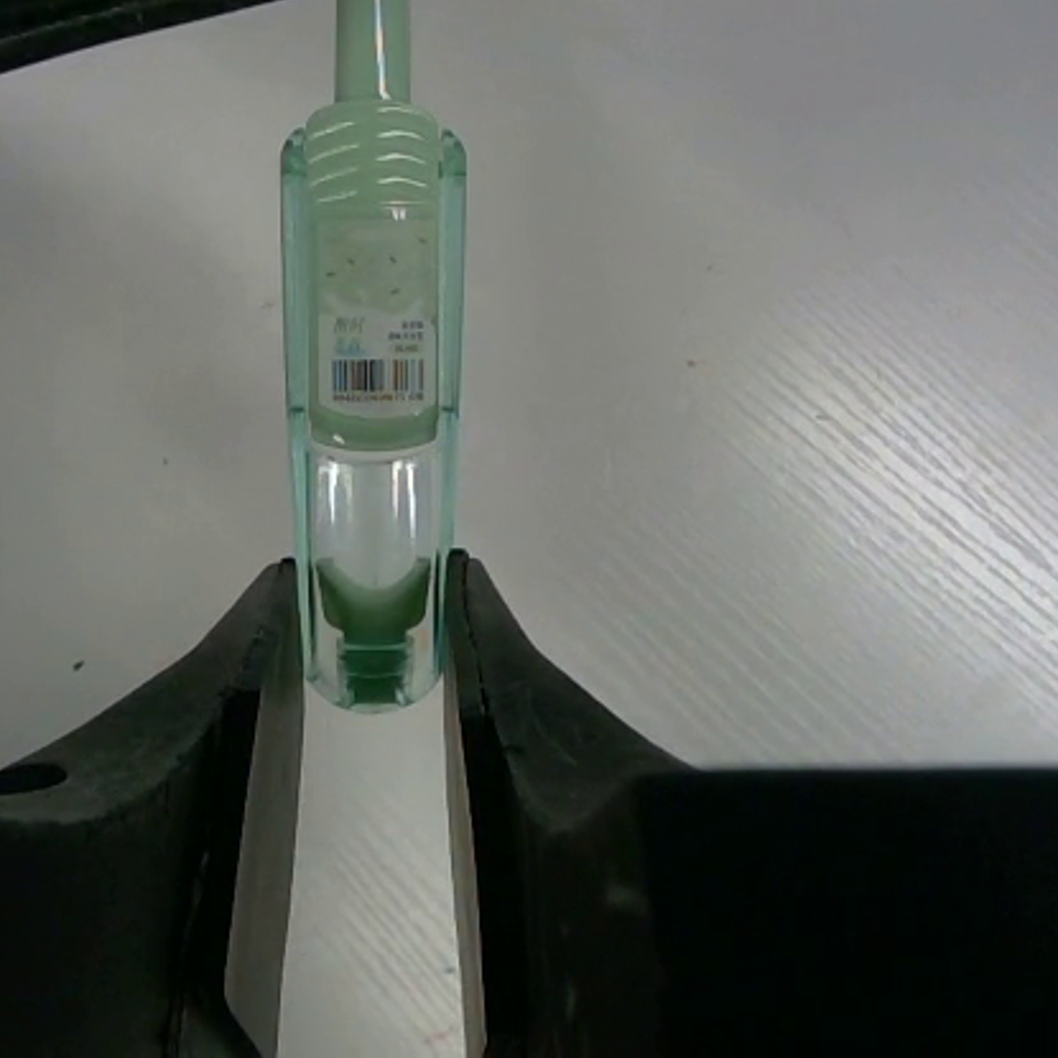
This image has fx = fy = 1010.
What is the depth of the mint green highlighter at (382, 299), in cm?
14.8
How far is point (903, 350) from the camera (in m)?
0.268
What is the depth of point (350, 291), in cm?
14.1
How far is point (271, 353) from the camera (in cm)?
29.3
